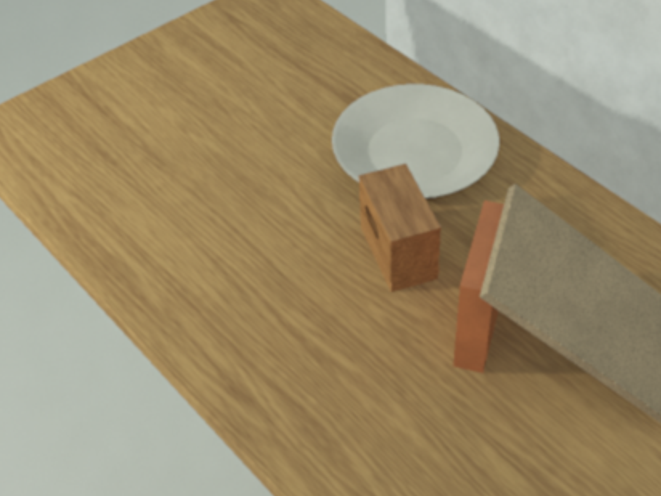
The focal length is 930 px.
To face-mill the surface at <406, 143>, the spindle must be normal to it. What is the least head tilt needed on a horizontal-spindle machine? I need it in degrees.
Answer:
90 deg
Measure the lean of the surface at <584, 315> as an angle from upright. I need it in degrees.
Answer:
54 deg
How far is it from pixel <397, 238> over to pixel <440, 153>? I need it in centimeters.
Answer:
24.2cm
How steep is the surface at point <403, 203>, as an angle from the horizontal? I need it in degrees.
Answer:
0 deg
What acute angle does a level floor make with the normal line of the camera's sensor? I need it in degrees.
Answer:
49 deg
